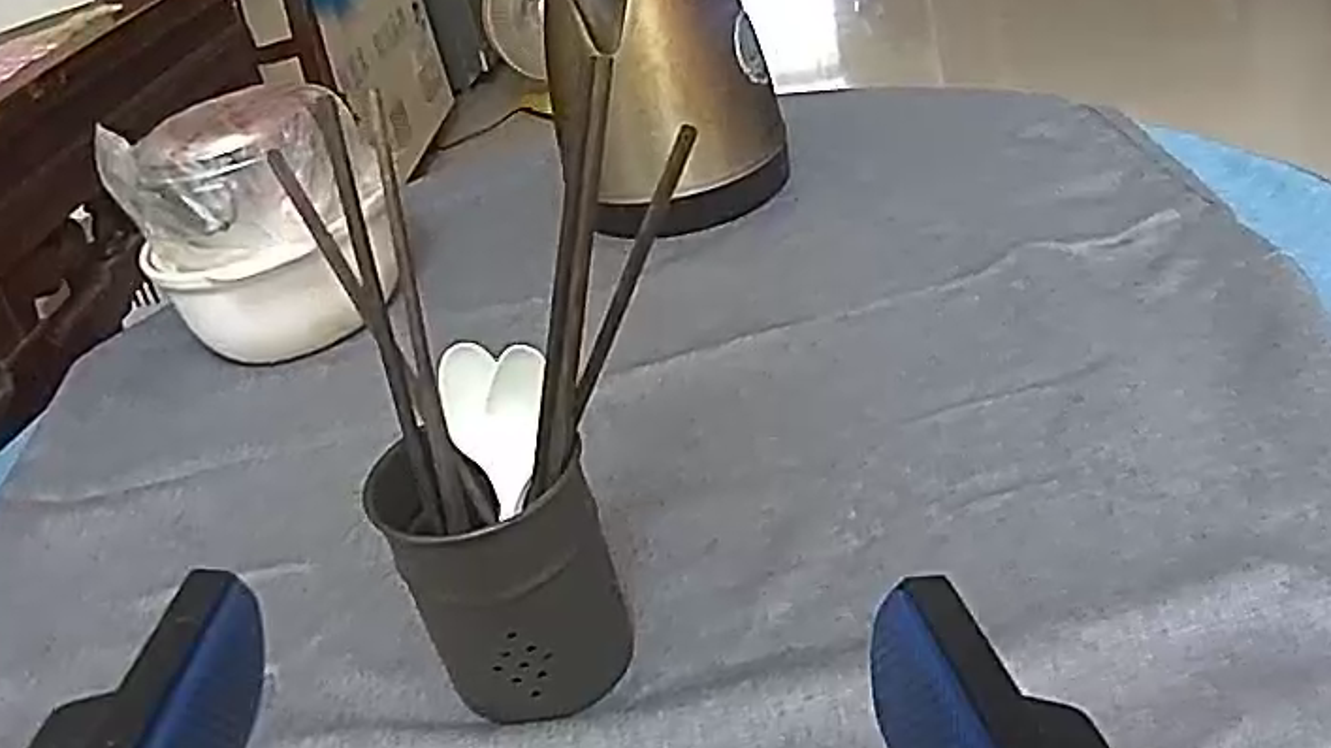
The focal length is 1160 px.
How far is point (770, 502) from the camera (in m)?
0.502
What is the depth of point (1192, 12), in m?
2.510
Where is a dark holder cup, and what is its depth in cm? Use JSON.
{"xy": [520, 607], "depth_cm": 39.3}
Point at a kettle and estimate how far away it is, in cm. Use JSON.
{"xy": [688, 48], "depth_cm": 71.8}
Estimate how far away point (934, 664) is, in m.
0.100
